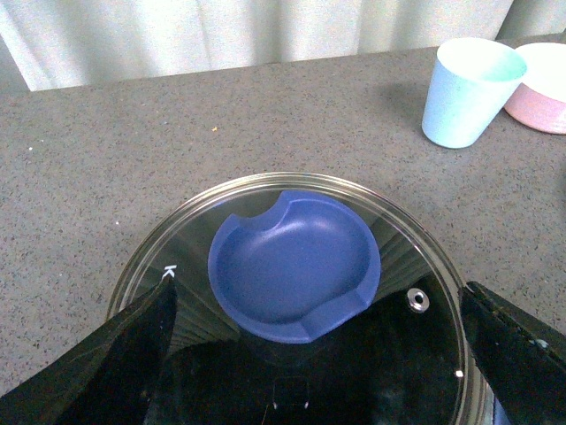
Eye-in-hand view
Should the end effector go left or right so it's aligned with the cup at (458, 106)?
=> Right
The pink bowl at (537, 105) closer than 0.7 m to the fingertips? Yes or no?
=> Yes
